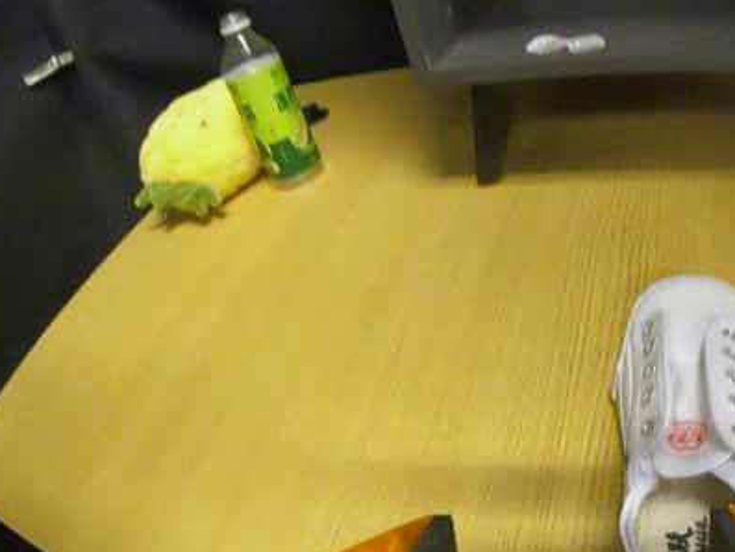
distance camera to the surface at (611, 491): 25.6 cm
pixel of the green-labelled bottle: (271, 100)
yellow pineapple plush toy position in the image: (199, 150)
